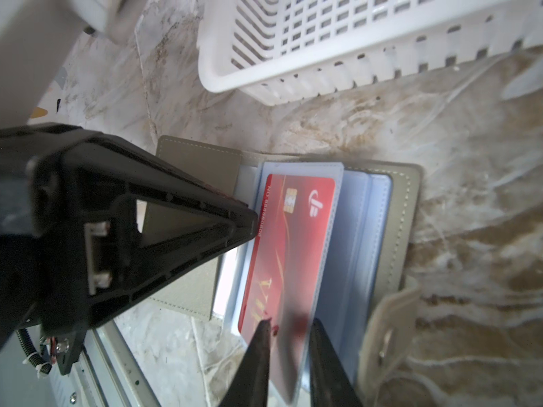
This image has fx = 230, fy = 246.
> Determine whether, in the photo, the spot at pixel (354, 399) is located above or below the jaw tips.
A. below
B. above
A.
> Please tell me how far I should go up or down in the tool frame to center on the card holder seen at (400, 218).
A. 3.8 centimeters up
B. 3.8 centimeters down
A.
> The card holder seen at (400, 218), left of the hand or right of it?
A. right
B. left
A.
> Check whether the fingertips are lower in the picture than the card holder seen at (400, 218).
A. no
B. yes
B.
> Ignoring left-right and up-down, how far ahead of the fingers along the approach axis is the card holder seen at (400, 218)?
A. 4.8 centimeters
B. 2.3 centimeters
B.
